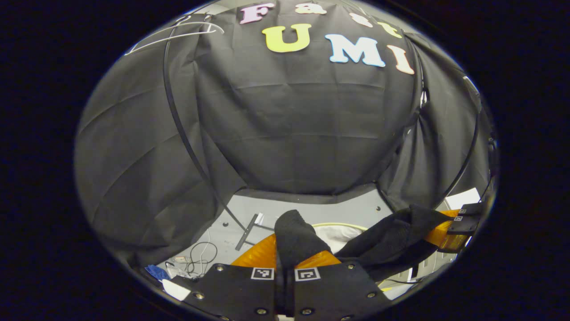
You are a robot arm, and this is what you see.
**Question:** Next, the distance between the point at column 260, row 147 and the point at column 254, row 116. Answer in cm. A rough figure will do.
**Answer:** 23

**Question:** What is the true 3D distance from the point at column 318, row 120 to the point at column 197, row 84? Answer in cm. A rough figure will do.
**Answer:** 81

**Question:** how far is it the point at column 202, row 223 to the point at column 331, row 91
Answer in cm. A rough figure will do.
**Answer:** 127

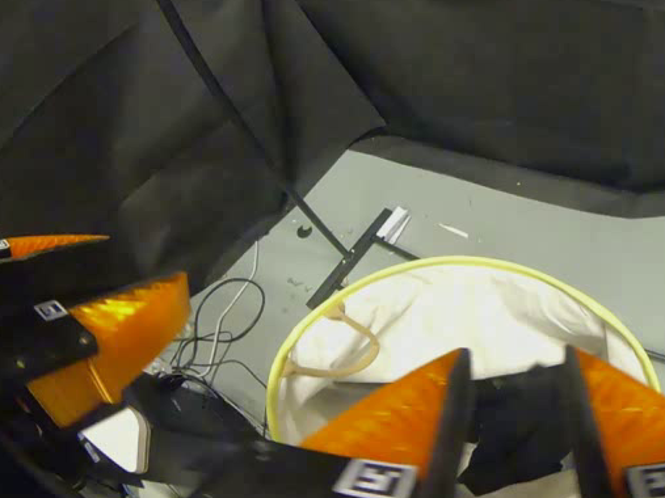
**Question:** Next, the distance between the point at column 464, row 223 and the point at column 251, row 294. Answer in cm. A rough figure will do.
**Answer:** 59

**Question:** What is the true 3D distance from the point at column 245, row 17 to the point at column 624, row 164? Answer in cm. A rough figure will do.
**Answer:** 100

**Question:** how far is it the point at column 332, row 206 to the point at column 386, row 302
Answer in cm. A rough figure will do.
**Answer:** 56

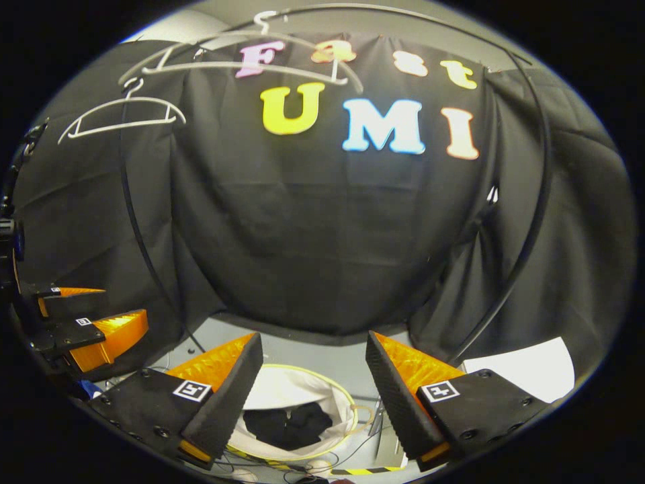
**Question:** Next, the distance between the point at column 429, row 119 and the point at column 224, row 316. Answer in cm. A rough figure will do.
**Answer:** 156

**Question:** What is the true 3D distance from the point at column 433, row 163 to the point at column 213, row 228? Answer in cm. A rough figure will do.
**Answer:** 106

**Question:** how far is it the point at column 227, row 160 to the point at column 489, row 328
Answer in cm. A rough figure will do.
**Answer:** 149

